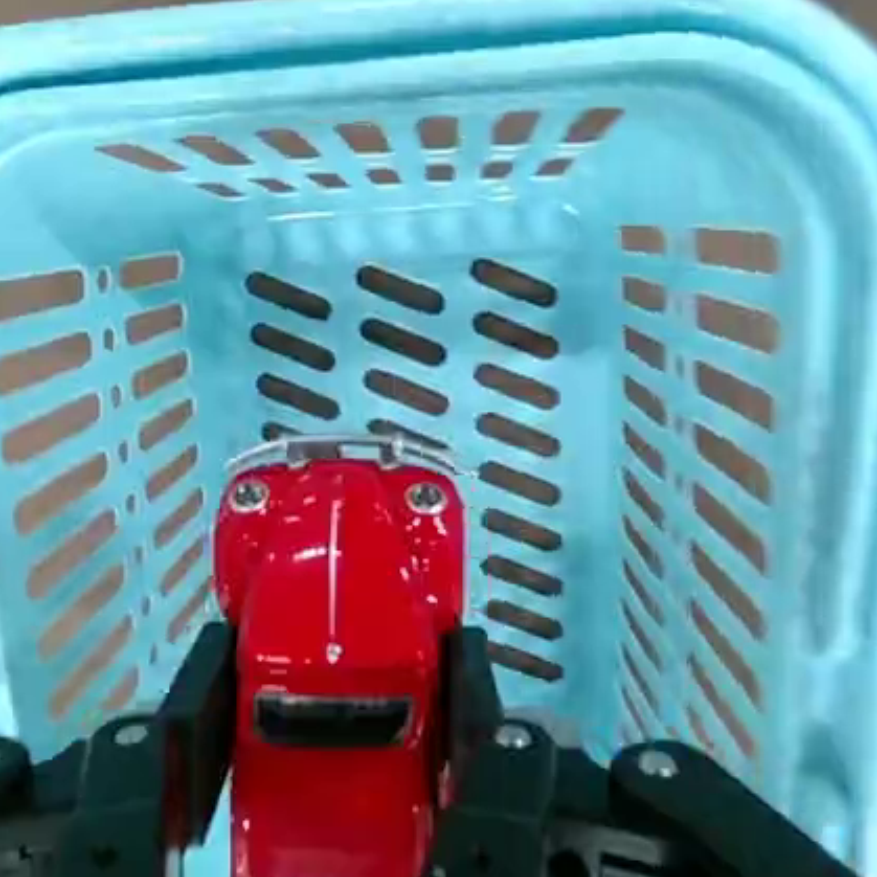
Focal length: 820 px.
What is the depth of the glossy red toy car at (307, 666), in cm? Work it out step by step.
True size ≈ 3.2 cm
Endpoints: (237, 666), (438, 666)
Size in pixels = 438 − 237 = 201 px
Depth = focal length × true size / size in pixels = 820 × 3.2 / 201 = 13.1 cm
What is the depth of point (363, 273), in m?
0.34
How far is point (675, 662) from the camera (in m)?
0.28
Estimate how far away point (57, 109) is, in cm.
16.1
